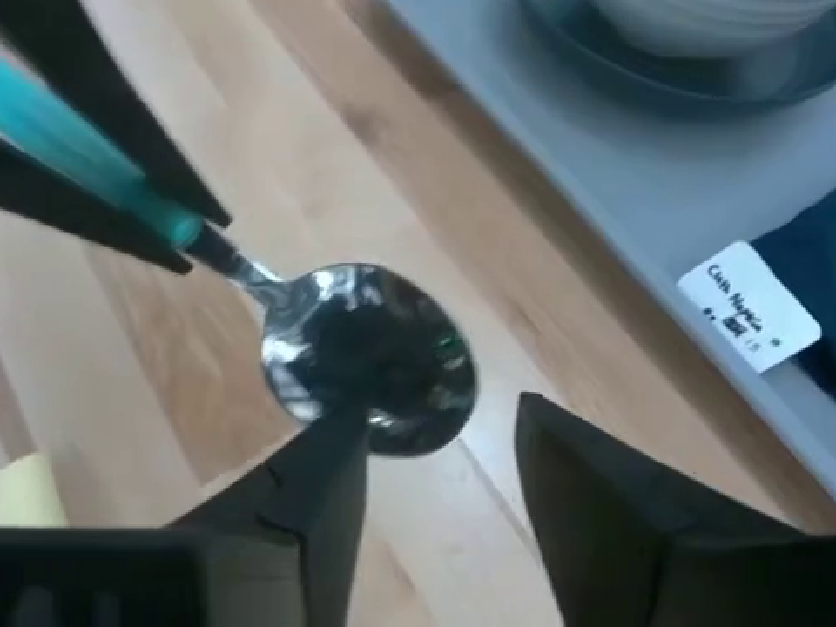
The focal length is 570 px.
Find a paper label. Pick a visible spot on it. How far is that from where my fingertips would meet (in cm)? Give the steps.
Where the fingertips would meet: pixel (444, 412), depth ≈ 10.9 cm
Paper label: pixel (763, 321), depth ≈ 23.0 cm
Forward = object depth − fingertip depth = 23.0 − 10.9 = 12.1 cm
Right of the fingertips ≈ 14.3 cm
Down from the fingertips ≈ -1.7 cm
Straight-line distance = √(forward² + right² + down²) = √(12.1² + 14.3² + (-1.7)²) = 18.8 cm
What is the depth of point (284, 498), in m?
0.065
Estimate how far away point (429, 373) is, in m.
0.133
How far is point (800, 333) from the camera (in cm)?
22.4
